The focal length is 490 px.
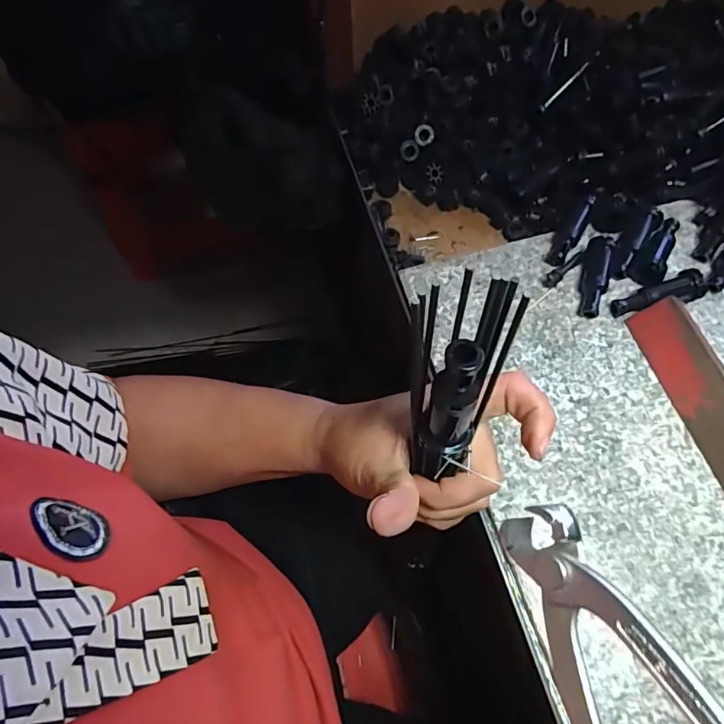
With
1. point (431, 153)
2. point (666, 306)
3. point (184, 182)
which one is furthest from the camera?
point (184, 182)

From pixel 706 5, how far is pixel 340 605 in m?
0.763

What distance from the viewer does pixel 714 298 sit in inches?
15.36

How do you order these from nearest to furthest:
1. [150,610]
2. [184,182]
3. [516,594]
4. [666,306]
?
[150,610] → [516,594] → [666,306] → [184,182]

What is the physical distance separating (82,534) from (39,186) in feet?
4.500

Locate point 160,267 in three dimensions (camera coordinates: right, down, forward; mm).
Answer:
(-576, -270, 1410)

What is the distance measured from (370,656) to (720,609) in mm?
377

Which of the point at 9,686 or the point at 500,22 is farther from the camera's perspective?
the point at 500,22

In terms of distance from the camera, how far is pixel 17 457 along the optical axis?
223 mm

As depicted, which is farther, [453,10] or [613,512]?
[453,10]

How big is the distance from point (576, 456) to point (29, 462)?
1.051ft

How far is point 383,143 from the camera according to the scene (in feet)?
1.568

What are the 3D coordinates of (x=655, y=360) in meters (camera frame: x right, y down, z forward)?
(0.217, -0.001, 0.365)

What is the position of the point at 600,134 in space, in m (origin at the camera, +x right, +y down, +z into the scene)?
(0.212, -0.202, 0.437)

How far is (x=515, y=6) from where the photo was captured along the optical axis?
50.0 centimetres

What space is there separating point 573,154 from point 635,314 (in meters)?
0.173

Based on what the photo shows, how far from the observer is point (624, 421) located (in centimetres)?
34.6

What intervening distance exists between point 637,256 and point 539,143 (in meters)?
0.157

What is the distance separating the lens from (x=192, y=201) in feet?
4.181

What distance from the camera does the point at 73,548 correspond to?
218 millimetres

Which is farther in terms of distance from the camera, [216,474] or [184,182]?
[184,182]

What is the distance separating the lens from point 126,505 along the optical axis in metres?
0.273

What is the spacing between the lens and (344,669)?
1.760 feet
